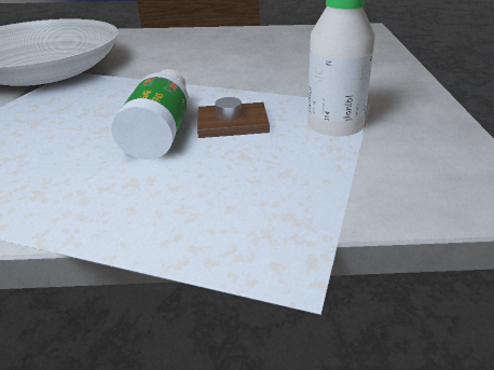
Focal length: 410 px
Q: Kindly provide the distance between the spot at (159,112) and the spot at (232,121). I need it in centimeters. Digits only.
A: 7.5
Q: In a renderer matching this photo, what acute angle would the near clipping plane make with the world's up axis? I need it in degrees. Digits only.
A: 36
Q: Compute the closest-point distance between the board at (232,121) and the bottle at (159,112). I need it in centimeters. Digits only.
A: 1.0
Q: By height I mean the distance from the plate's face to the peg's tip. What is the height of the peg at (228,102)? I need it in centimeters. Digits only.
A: 1.2
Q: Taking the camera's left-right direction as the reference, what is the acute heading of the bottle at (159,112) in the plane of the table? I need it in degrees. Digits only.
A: 86
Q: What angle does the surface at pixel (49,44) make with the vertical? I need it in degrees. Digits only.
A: 56
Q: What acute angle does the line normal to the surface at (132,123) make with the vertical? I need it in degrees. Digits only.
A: 90
